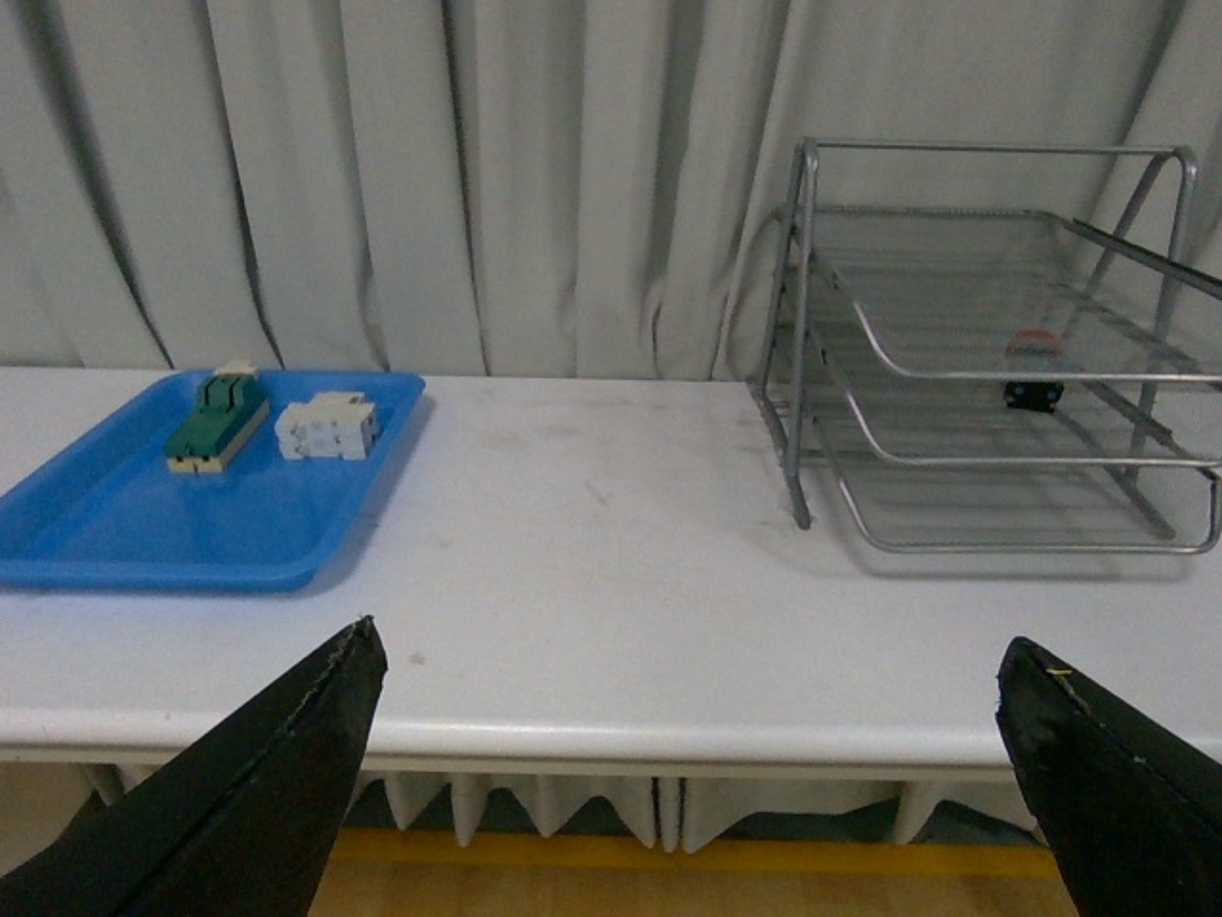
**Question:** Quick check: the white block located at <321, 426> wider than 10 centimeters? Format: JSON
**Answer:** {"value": false}

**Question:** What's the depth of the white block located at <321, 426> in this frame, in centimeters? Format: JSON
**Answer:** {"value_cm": 64.5}

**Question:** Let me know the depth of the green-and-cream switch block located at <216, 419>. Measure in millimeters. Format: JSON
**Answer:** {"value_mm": 658}

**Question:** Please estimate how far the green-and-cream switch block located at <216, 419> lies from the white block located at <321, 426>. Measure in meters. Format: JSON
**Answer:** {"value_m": 0.098}

